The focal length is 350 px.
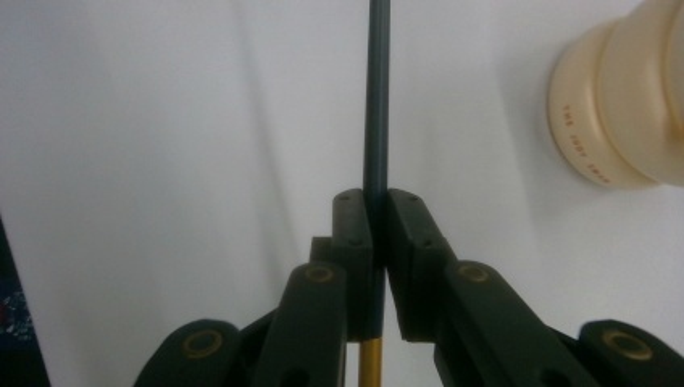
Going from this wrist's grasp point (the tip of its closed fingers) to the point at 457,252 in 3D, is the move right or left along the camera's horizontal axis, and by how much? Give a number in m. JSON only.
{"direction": "right", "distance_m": 0.058}

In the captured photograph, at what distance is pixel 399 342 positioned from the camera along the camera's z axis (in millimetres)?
193

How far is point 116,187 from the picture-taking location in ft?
0.533

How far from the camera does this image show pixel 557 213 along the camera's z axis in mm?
221

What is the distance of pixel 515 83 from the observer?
0.214 meters

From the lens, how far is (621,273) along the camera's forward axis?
23.2 cm

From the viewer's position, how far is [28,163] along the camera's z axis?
15.4 centimetres

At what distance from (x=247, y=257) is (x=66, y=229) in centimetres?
8.1

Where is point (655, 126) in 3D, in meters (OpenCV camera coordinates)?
(0.144, -0.031, 0.160)

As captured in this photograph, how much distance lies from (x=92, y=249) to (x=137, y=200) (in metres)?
0.029

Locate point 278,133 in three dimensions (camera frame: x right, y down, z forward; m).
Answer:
(-0.032, -0.031, 0.180)

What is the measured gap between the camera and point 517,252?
213mm

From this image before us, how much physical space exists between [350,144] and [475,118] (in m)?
0.079

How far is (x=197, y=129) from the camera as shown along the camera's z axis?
0.561 feet

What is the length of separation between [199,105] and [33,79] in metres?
0.070

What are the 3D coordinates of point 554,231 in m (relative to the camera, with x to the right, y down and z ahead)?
(0.134, 0.024, 0.220)

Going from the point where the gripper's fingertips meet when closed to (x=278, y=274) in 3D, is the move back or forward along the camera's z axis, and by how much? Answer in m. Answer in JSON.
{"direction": "forward", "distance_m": 0.067}

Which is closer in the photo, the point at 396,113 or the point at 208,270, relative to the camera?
the point at 208,270

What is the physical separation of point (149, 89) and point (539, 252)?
0.777 feet

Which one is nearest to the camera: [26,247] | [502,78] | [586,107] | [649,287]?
[26,247]

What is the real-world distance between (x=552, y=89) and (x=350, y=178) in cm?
13.4

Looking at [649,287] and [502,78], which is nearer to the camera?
[502,78]

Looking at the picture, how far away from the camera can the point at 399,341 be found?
0.632 feet

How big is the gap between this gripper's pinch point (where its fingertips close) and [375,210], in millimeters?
23

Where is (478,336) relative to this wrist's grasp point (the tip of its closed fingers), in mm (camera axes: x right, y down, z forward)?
(11, 14, -62)

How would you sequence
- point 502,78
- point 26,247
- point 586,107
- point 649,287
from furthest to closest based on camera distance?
1. point 649,287
2. point 502,78
3. point 586,107
4. point 26,247

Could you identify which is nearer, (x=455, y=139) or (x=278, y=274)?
(x=278, y=274)
